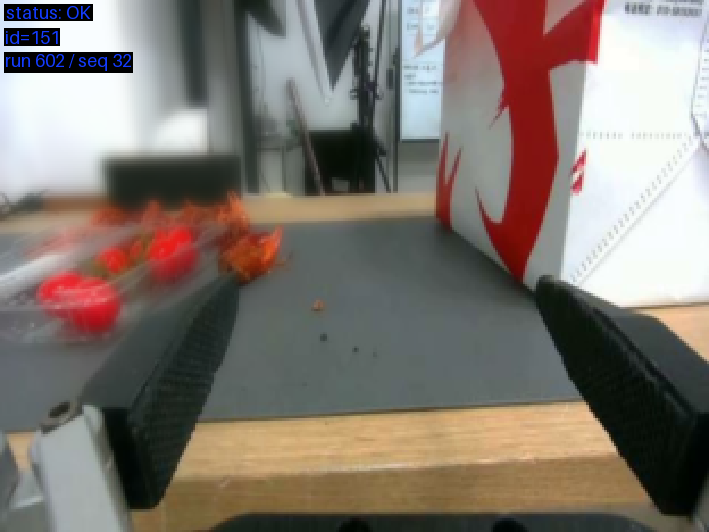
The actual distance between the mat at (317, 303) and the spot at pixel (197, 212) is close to 27 cm.
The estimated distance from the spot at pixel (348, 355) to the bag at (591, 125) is 20 cm.
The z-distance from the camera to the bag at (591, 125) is 24 cm.
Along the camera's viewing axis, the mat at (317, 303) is 29 cm out.
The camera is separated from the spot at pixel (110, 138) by 72 cm.
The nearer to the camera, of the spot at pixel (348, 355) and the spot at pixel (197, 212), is the spot at pixel (348, 355).
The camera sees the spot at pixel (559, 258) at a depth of 26 cm.
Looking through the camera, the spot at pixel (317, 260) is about 39 cm away.
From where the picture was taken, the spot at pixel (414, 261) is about 38 cm away.
